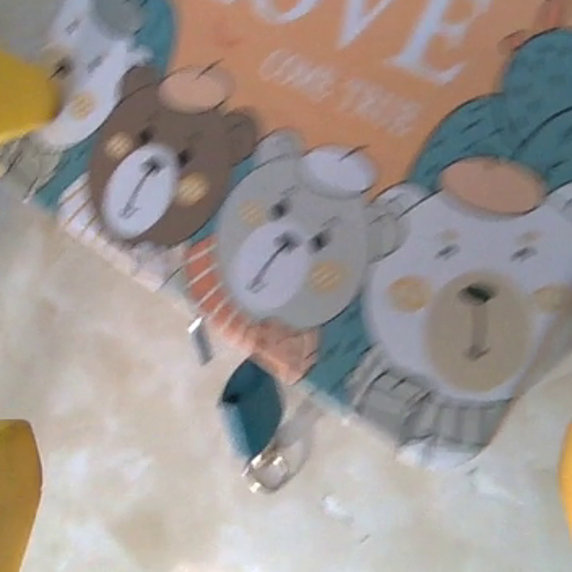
If the arm must stay on the far side of the bear pouch at 394,90 from the key at 259,411, which side of the bear pouch at 394,90 should it be on, left or right?
Options: right | left
right
If my eyes are on the bear pouch at 394,90 and I'm where the camera is, should I glance left or right to spot the key at 259,411?
Options: right | left
left
Starting a slow upward pan at the bottom of the picture, which would a viewer see before the other: the bear pouch at 394,90 or the key at 259,411?
Options: the bear pouch | the key
the key
